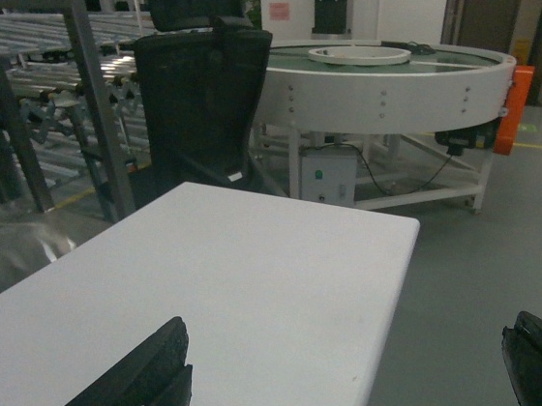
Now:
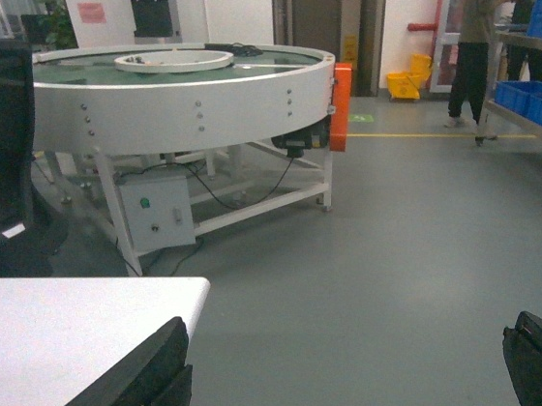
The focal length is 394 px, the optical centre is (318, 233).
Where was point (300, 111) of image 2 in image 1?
[474, 109]
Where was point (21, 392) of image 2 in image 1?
[304, 263]
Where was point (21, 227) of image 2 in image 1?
[240, 175]
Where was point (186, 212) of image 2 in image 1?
[350, 188]
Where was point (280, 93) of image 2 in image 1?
[458, 90]
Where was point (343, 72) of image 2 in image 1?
[523, 74]
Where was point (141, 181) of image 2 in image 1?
[320, 156]
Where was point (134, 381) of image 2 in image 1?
on the gripper
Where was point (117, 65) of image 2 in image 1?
[310, 56]
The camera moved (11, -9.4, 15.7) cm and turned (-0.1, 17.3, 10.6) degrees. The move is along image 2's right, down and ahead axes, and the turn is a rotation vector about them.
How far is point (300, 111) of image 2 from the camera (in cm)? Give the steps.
Same point in image 1: (474, 109)
Lens distortion: small
Without the rotation = (474, 109) rotated by (0.1, -17.3, -10.6) degrees = (325, 101)
Disparity in x = 325 − 300 = 25 px
Pixels from centre = 325 − 318 = 7 px
Depth = (focal length × move right − pixels from centre × move ahead) ÷ disparity = (394 × 11 − 7 × 15.7) ÷ 25 = (4334 − 109.9) ÷ 25 = 4224.1 ÷ 25 = 169.0 cm
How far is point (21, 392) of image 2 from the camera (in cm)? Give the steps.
Same point in image 1: (304, 263)
Lens distortion: small
Without the rotation = (304, 263) rotated by (0.1, -17.3, -10.6) degrees = (187, 278)
Disparity in x = 187 − 21 = 166 px
Pixels from centre = 187 − 318 = -131 px
Depth = (focal length × move right − pixels from centre × move ahead) ÷ disparity = (394 × 11 − (-131) × 15.7) ÷ 166 = (4334 − (-2056.7)) ÷ 166 = 6390.7 ÷ 166 = 38.5 cm
